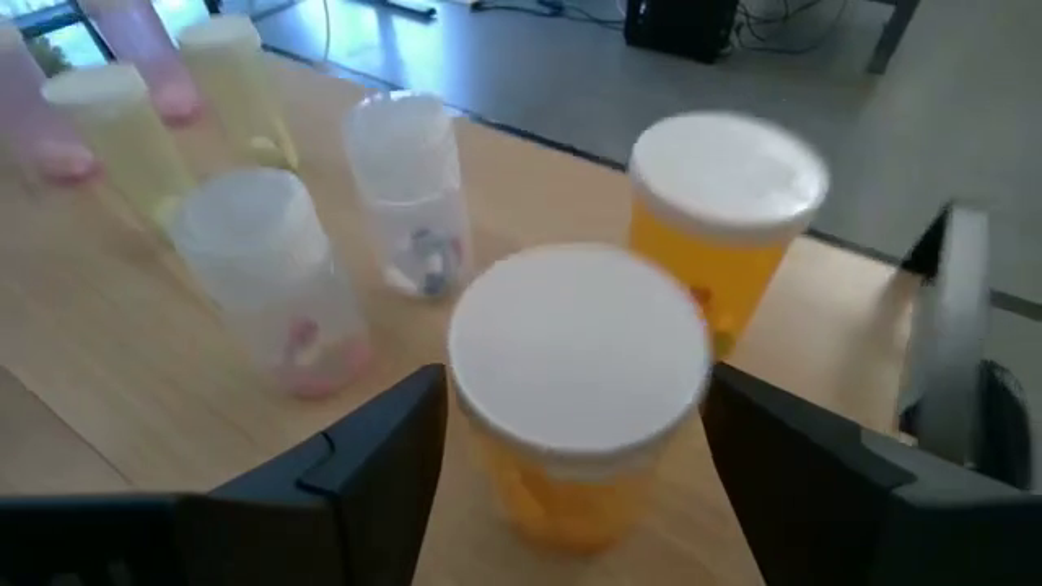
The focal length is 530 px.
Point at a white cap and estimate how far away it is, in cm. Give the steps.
Pixel: (728, 176)
Edges: (632, 156), (824, 194)
Size in pixels = √((824 - 632)² + (194 - 156)²) = 196 px
Actual size ≈ 4.4 cm
Depth = focal length · actual size / size in pixels = 530 · 4.4 / 196 = 11.9 cm
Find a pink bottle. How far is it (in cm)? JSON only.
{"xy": [139, 34], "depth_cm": 22.9}
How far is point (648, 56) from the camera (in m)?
2.46
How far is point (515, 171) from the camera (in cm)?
23.1
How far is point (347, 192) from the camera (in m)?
0.22
